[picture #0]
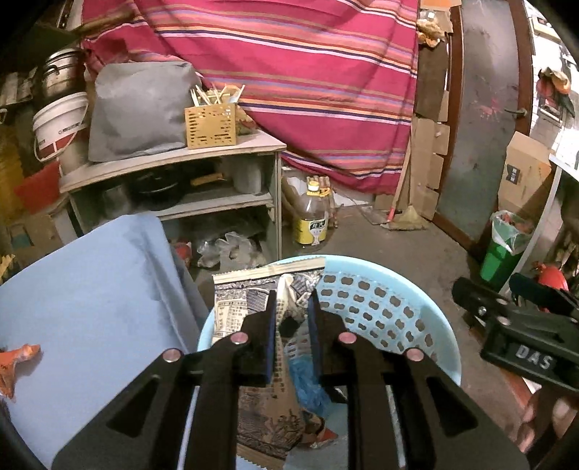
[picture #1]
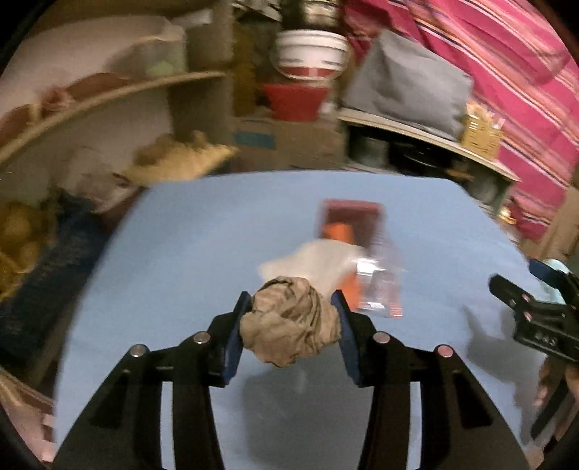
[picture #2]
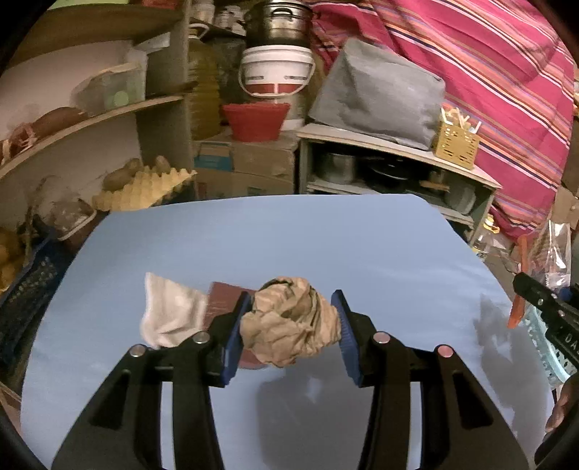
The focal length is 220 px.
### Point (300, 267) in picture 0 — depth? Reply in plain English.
Somewhere near 12.5 cm.

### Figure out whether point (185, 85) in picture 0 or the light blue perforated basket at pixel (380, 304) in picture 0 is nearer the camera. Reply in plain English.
The nearer one is the light blue perforated basket at pixel (380, 304) in picture 0.

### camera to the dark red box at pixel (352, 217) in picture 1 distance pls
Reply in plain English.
19.6 cm, roughly.

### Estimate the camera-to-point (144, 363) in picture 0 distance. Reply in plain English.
Approximately 15.4 cm.

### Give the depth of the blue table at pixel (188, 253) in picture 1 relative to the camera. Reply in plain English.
25.3 cm.

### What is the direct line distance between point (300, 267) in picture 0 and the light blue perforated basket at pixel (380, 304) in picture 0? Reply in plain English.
Close to 19.5 cm.

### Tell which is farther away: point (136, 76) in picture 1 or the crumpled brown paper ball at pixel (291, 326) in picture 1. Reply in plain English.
Point (136, 76) in picture 1 lies farther out.

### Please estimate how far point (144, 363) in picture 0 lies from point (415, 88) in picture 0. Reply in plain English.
The distance is about 166.8 cm.

